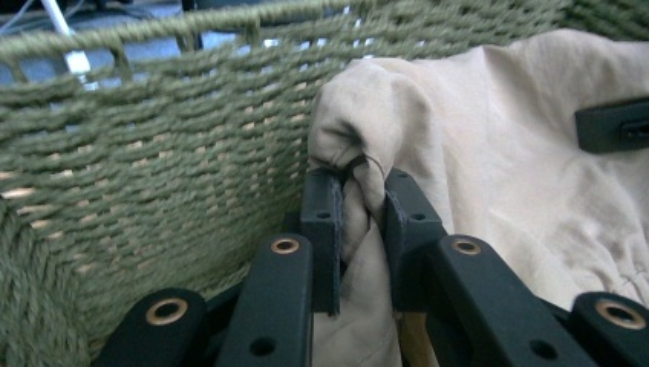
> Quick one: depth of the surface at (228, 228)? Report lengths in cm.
About 19 cm
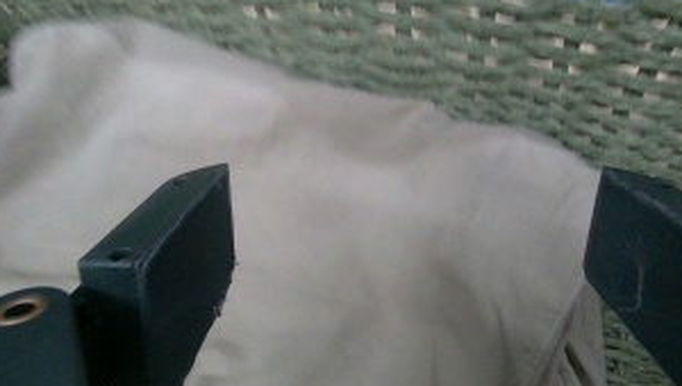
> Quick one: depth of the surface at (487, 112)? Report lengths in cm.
About 18 cm
